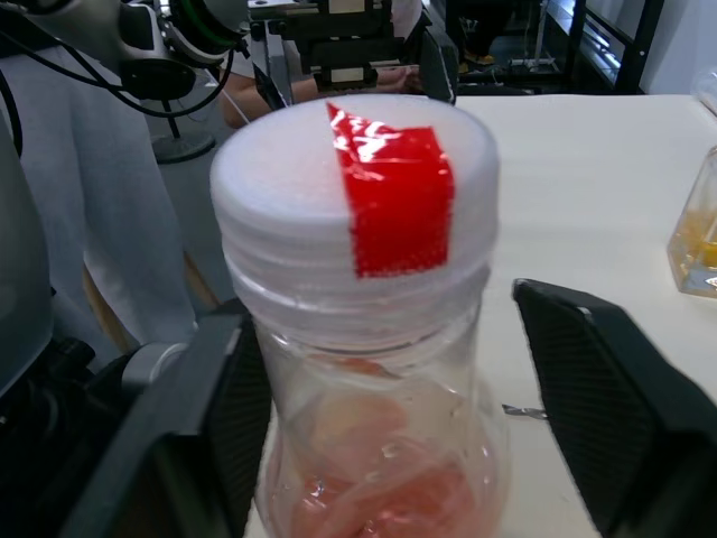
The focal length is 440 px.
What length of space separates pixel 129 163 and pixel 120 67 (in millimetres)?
510

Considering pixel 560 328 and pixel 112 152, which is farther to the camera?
pixel 112 152

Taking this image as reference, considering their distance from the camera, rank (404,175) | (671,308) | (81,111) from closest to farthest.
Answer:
(404,175) < (671,308) < (81,111)

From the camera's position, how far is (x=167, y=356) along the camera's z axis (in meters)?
0.427

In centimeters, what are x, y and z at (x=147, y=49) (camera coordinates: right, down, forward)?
(-15.9, -16.2, 32.3)

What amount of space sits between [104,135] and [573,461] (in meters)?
0.852

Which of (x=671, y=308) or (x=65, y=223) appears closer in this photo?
(x=671, y=308)

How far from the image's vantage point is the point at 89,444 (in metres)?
0.342

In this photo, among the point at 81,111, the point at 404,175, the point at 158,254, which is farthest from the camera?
the point at 158,254

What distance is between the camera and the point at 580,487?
0.245 ft

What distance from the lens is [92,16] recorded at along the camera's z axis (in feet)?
0.995

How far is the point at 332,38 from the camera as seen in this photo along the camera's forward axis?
229mm

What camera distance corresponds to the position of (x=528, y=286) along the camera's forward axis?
0.095 m

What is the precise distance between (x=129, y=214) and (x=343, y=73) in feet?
2.345

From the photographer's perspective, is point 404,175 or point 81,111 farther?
point 81,111

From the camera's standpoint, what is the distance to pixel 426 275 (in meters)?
0.061

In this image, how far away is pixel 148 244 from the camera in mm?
866

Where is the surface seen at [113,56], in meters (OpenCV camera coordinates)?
(-0.185, -0.158, 0.326)

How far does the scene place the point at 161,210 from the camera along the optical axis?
86.2 centimetres

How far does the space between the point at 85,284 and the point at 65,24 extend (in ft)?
2.328

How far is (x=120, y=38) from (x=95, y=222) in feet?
1.892

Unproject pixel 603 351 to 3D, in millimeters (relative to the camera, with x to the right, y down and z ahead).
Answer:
(37, 13, 66)

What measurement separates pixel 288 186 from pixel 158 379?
1.33 inches
